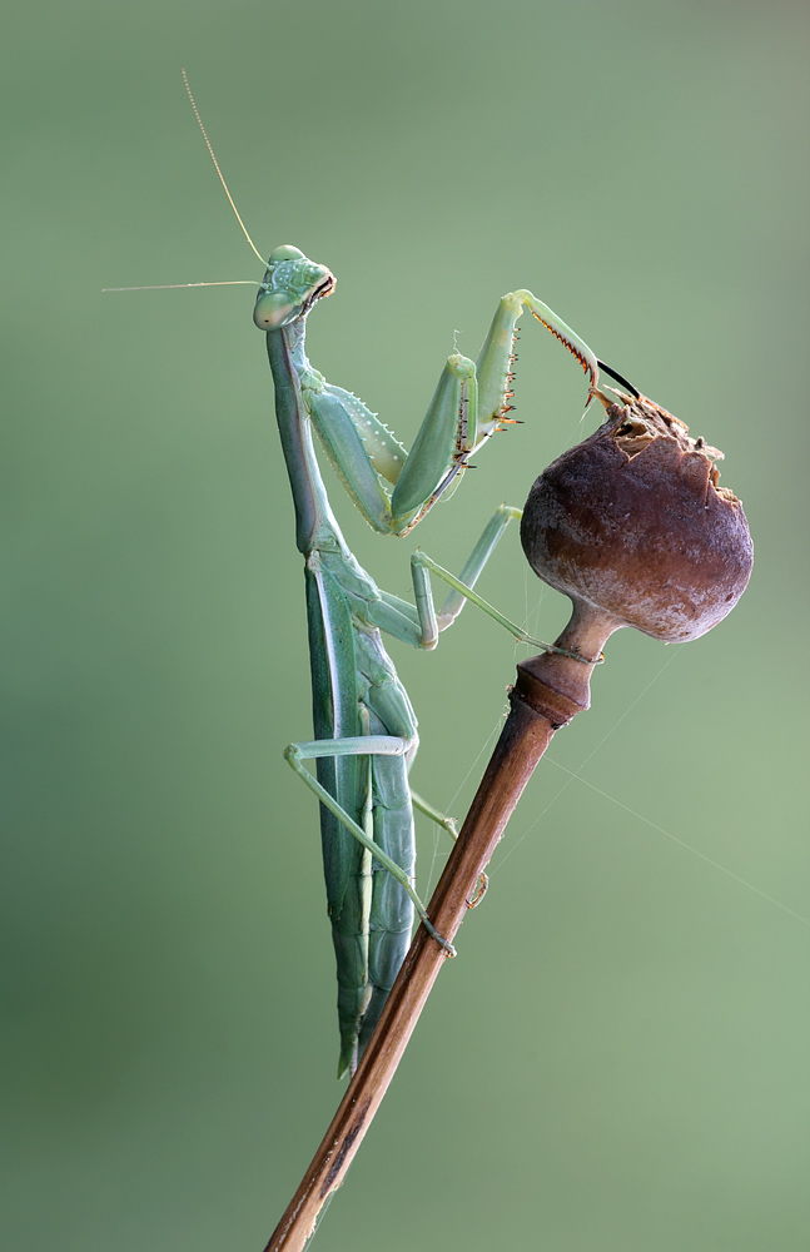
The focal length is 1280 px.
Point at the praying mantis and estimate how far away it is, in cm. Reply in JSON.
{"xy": [363, 612], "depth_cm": 9.5}
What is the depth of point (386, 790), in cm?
9.3
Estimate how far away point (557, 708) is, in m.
0.066
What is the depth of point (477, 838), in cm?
6.6
